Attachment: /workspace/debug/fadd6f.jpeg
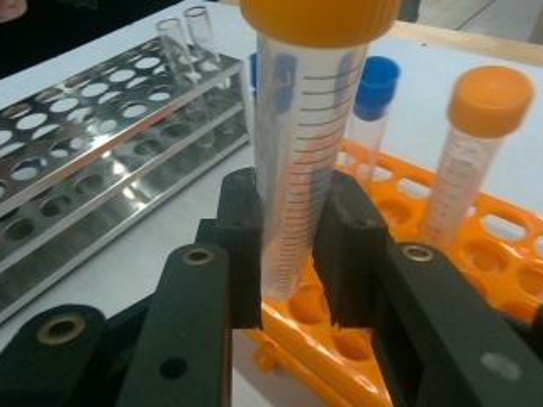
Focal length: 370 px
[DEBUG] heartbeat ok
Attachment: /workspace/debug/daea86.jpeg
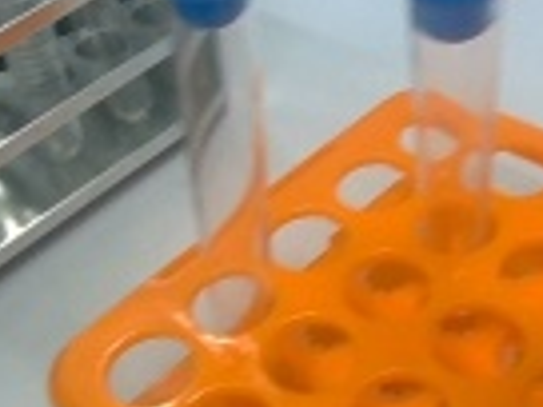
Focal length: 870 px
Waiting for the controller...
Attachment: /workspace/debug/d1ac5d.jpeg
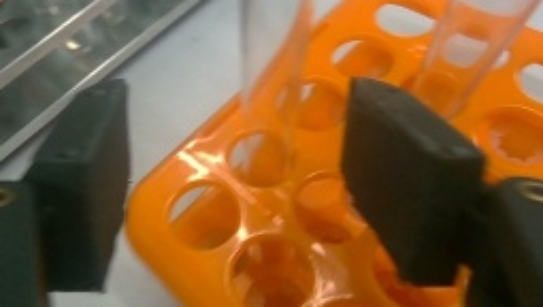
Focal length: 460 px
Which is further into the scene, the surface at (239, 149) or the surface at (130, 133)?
surface at (130, 133)

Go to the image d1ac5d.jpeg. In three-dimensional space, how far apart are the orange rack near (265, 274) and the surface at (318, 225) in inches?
0.7

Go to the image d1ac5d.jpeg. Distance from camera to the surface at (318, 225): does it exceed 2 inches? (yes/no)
Yes.

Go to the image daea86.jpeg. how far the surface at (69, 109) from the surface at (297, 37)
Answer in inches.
4.5

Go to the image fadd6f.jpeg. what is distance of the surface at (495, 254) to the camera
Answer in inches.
6.6

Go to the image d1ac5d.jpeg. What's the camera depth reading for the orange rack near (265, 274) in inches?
4.5

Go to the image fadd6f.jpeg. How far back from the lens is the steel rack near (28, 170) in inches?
7.8

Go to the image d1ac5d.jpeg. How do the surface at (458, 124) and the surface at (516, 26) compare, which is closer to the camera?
surface at (516, 26)

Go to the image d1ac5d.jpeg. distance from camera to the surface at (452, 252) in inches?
3.2

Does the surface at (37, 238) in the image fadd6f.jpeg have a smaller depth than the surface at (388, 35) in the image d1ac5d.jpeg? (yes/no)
No.

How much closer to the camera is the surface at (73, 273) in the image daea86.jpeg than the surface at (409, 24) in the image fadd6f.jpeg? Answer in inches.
9.6

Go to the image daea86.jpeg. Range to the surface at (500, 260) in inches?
7.0

